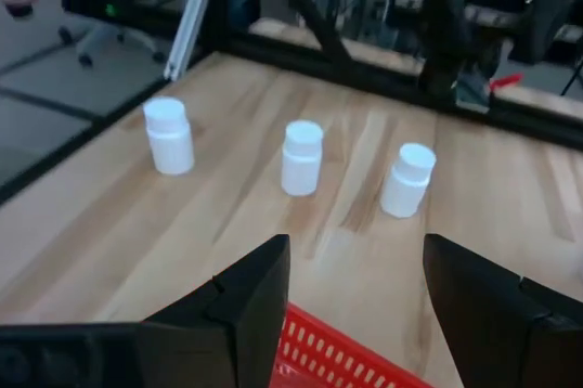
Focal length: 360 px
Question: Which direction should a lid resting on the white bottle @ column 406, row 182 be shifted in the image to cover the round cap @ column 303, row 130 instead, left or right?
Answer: Left

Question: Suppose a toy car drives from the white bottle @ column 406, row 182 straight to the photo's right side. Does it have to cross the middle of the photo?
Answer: No

